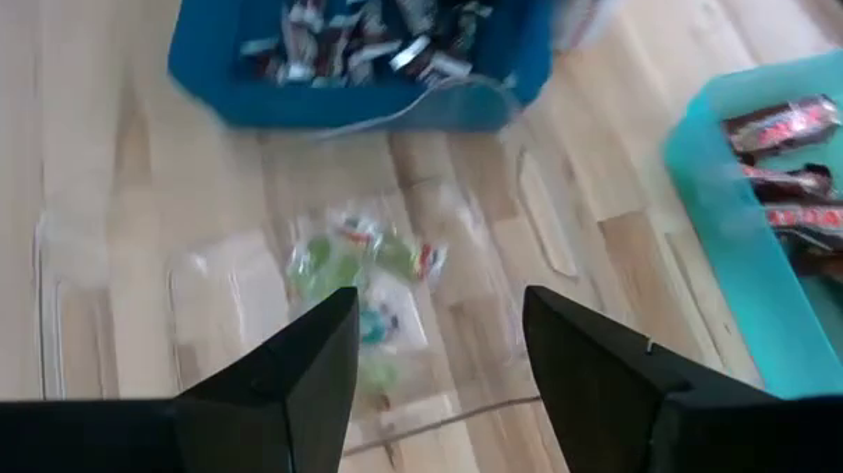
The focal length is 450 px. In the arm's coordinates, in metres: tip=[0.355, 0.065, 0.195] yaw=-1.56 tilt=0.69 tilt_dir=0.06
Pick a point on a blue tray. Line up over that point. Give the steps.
Blue tray: at (785, 309)
Spot straight below the gripper: (433, 353)
Gap right in the image ≈ 0.203 m
Gap up in the image ≈ 0.022 m
Image right, in the arm's axes = (cos(yaw), sin(yaw)) = (cos(-1.56), sin(-1.56)) = (0.011, -1.000)
Image up, in the arm's axes = (-sin(yaw), cos(yaw)) = (1.000, 0.011)
Move = gap right × image right + gap up × image up = 0.203 × (0.011, -1.000) + 0.022 × (1.000, 0.011) = (0.024, -0.203) m
Goal = tip + move = (0.355, 0.065) + (0.024, -0.203) = (0.379, -0.138) m
Distance to move = √(0.024² + (-0.203)²) = 0.204 m
Lined up already (within 0.02 m)? 0.204 ≥ 0.02, so no
